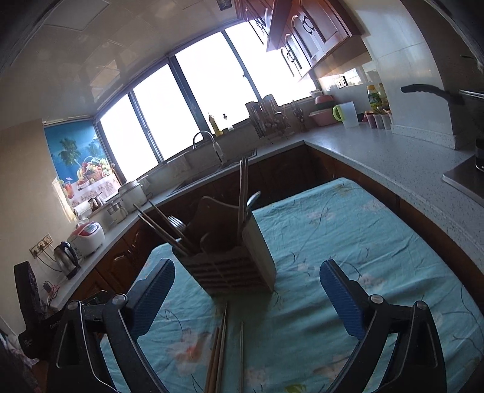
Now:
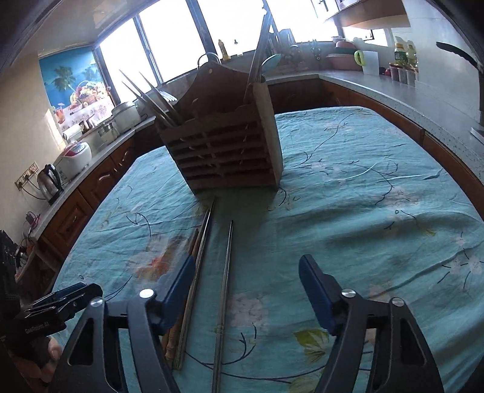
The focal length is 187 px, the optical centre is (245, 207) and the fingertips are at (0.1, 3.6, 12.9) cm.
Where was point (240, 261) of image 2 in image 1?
[249, 347]
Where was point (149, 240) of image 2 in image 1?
[182, 333]
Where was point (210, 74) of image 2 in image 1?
[209, 209]
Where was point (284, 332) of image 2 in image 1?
[279, 386]
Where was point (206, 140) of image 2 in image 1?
[215, 266]
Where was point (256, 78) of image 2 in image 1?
[244, 218]
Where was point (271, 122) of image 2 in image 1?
[260, 247]
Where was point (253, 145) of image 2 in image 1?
[249, 270]
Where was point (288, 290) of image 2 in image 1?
[280, 363]
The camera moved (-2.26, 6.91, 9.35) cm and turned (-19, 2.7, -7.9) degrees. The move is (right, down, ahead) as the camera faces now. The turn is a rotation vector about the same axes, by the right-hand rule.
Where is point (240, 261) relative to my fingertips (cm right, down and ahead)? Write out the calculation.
Same point in image 1: (249, 347)
Lens distortion: too large to triangulate
Depth by eye: about 17.4 cm
Right of the camera: about -0.5 cm
Down from the camera: about 5.2 cm
Offset = (right, down, depth) - fingertips = (-0.5, 5.2, 17.4) - (0.1, 3.6, 12.9) = (-0.6, 1.6, 4.5) cm
Would closing now pinch that exact spot? no
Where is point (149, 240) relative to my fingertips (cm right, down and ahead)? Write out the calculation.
Same point in image 1: (182, 333)
Lens distortion: too large to triangulate
Depth by eye: about 23.8 cm
Right of the camera: about -13.6 cm
Down from the camera: about 4.7 cm
Offset = (right, down, depth) - fingertips = (-13.6, 4.7, 23.8) - (0.1, 3.6, 12.9) = (-13.7, 1.1, 10.9) cm
Would closing now pinch that exact spot? no
